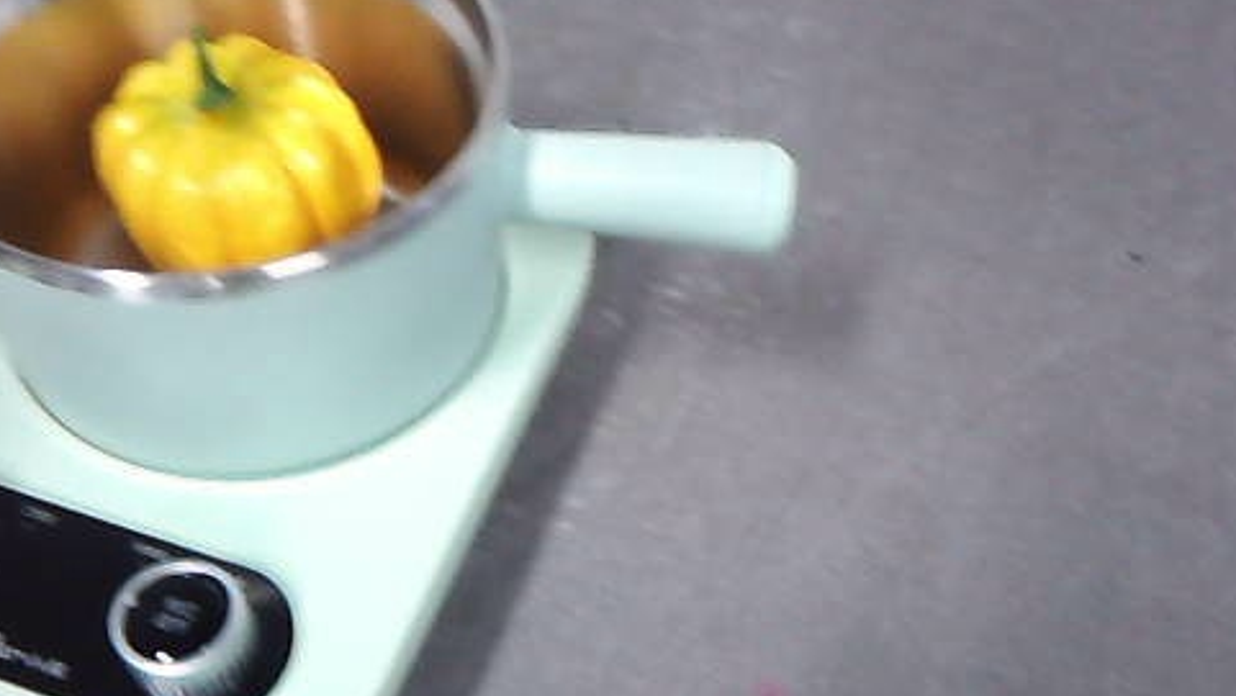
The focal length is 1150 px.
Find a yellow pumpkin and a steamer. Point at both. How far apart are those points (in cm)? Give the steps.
Yellow pumpkin: at (235, 150), depth ≈ 33.4 cm
Steamer: at (289, 327), depth ≈ 28.8 cm
Difference in the image plane ≈ 6.5 cm
Depth difference = 33.4 - 28.8 = 4.6 cm
Total distance = √(difference in the image plane² + depth difference²) = √(6.5² + 4.6²) = 8.0 cm
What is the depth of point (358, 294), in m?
0.29
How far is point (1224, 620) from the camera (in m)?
0.40
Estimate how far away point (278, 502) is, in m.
0.33
